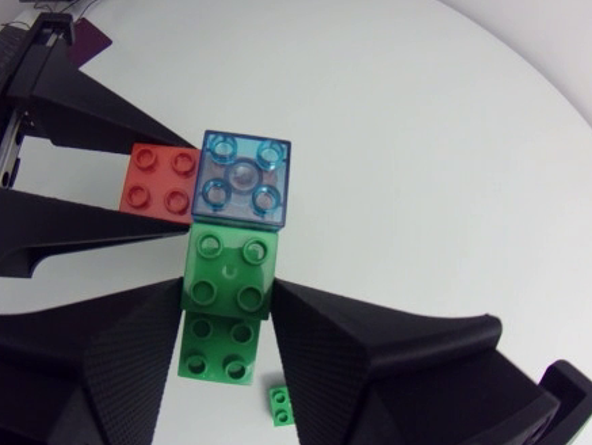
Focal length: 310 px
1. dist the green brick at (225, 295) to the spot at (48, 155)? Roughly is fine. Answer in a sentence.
The vector from the green brick at (225, 295) to the spot at (48, 155) has a length of 40 cm.
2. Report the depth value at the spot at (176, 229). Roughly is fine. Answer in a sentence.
The distance from the camera to the spot at (176, 229) is 11 cm.
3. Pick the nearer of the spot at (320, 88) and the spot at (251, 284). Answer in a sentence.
Of the spot at (251, 284) and the spot at (320, 88), the one nearer the lens is the spot at (251, 284).
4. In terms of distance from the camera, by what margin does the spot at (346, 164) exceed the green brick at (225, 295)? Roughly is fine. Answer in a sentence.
Relative to the camera, the spot at (346, 164) is deeper than the green brick at (225, 295) by 20 cm.
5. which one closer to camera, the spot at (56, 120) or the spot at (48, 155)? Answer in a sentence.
Of the spot at (56, 120) and the spot at (48, 155), the lower depth value goes to the spot at (56, 120).
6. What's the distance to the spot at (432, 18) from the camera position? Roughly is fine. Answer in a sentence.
The spot at (432, 18) sits 40 cm from the camera.
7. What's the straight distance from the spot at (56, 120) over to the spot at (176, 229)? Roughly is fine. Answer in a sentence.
The direct distance between the spot at (56, 120) and the spot at (176, 229) works out to 7 cm.
